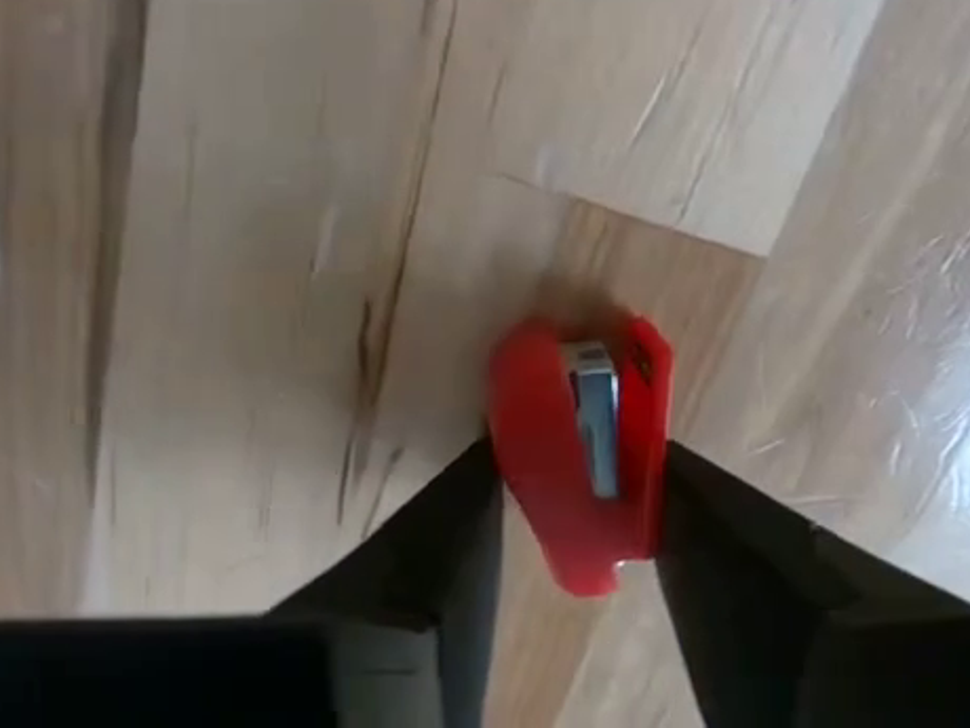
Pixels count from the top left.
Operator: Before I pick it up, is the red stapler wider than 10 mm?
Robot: Yes.
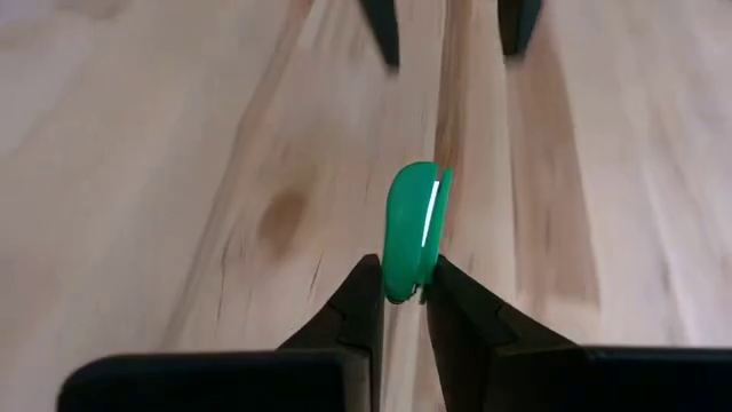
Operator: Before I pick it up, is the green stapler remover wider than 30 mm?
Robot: No.
